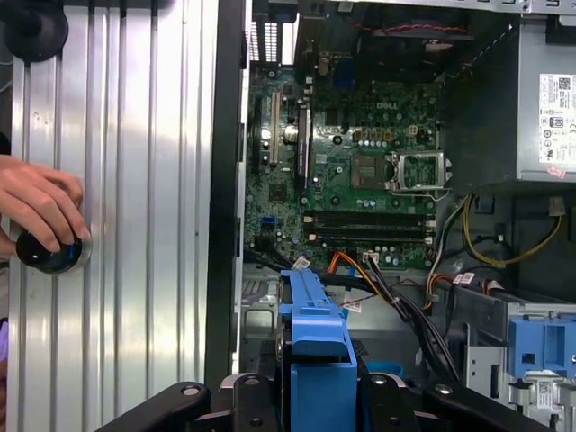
The image puts the ribbed bench near (x=135, y=179) at a depth of 45 cm.
The point at (x=473, y=14) is at a depth of 30 cm.
For the point at (x=229, y=203) versus the round black knob near (x=49, y=256), the deeper object is the round black knob near (x=49, y=256).
The point at (x=475, y=77) lies at roughly 37 cm from the camera.
